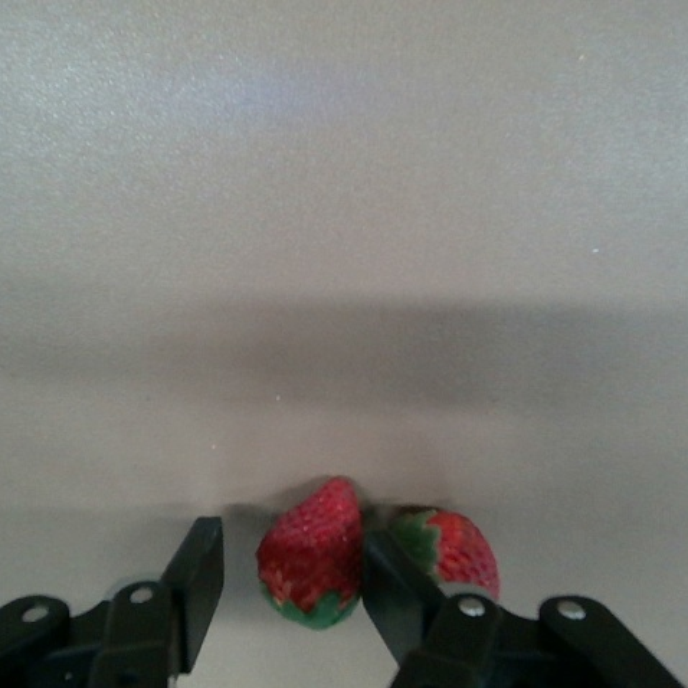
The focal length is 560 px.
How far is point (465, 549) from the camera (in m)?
0.151
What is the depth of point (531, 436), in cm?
16.9
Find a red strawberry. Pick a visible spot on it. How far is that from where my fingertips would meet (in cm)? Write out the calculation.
Where the fingertips would meet: pixel (300, 550), depth ≈ 16.4 cm
Red strawberry: pixel (310, 554), depth ≈ 14.4 cm
Forward = object depth − fingertip depth = 14.4 − 16.4 = -2.0 cm
Right of the fingertips ≈ 0.4 cm
Down from the fingertips ≈ -0.6 cm
Total distance = √(forward² + right² + down²) = √((-2.0)² + 0.4² + (-0.6)²) = 2.1 cm
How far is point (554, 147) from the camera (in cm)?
15.1
